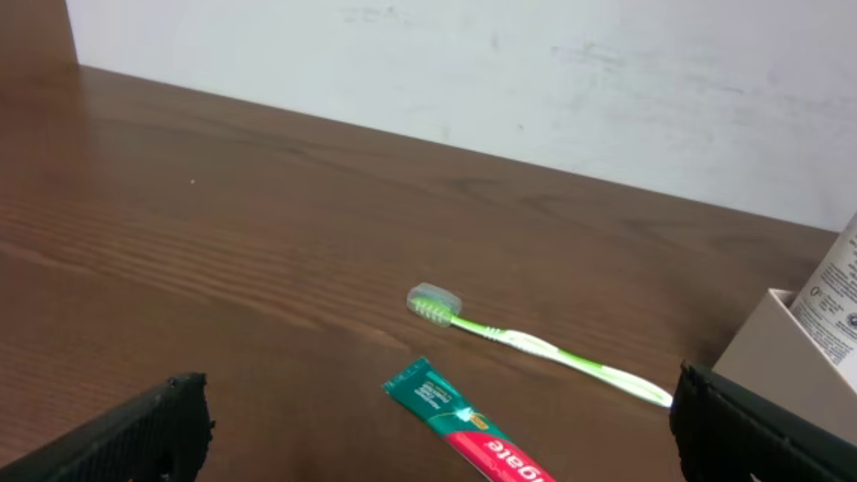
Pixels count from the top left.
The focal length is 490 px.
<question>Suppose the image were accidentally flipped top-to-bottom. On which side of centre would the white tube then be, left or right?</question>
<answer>Right</answer>
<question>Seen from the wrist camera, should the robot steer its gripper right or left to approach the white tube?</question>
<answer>Right</answer>
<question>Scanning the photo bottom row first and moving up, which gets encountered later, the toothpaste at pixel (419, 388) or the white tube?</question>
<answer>The white tube</answer>
